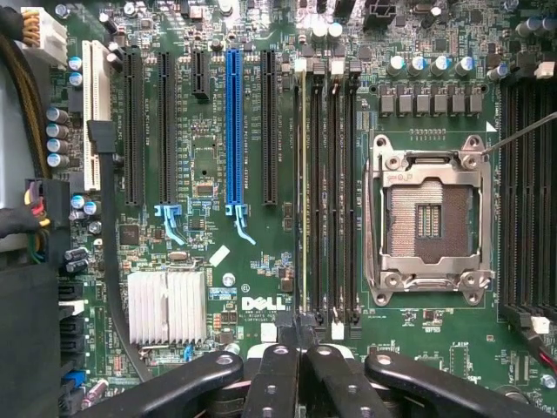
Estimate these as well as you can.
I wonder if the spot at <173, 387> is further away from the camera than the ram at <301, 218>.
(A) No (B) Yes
A
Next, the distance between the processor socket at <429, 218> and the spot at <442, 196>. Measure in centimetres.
1.5 centimeters
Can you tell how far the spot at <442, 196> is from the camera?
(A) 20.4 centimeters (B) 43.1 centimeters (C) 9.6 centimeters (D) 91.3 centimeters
A
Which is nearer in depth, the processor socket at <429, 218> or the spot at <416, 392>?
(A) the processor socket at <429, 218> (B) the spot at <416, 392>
B
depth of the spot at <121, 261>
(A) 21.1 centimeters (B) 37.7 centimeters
A
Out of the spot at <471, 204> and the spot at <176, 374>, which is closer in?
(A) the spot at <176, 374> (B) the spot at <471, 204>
A
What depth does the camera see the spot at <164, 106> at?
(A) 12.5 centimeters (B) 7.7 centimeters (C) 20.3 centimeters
C
